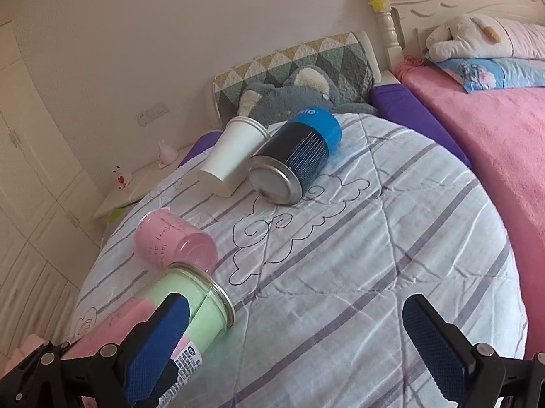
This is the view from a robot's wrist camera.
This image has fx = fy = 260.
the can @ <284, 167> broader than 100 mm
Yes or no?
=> no
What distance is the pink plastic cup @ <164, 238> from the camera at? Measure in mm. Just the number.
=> 201
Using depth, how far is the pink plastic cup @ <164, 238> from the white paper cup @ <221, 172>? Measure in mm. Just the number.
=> 116
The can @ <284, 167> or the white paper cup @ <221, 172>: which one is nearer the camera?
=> can
